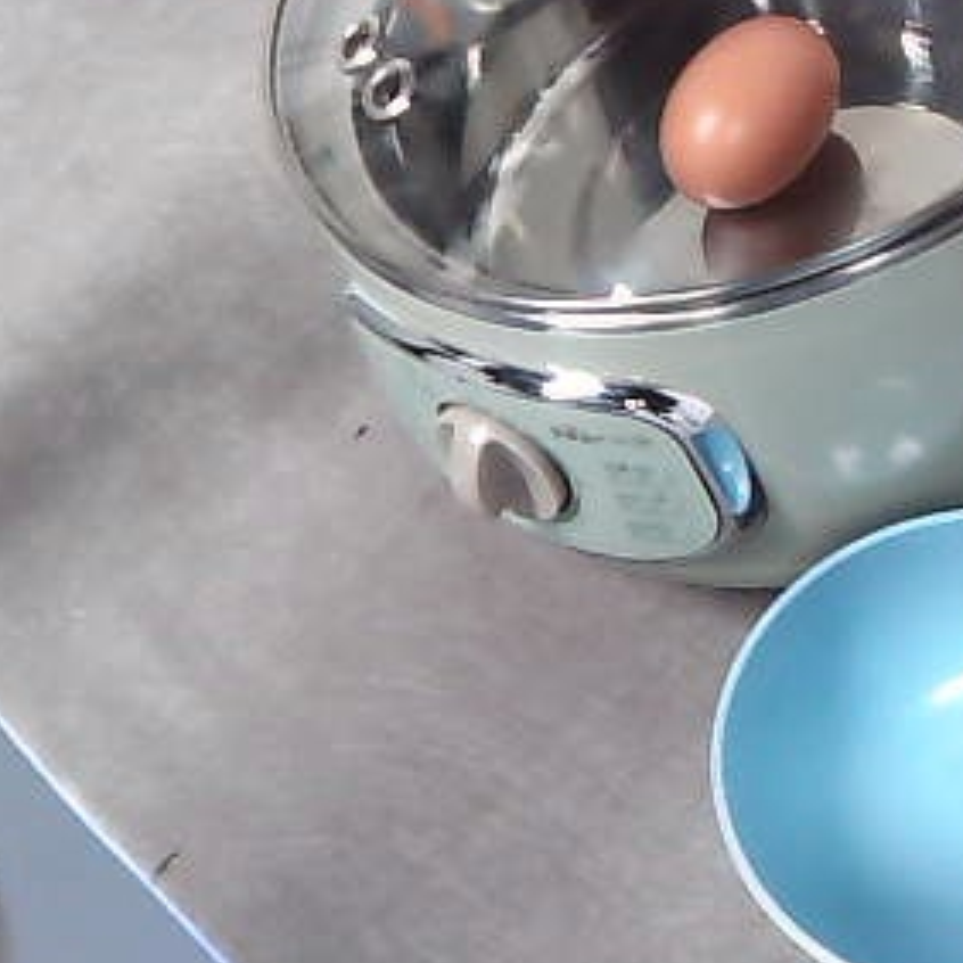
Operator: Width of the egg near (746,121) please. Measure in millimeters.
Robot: Approx. 43 mm.
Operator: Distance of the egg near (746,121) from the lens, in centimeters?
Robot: Approx. 41.1 cm.
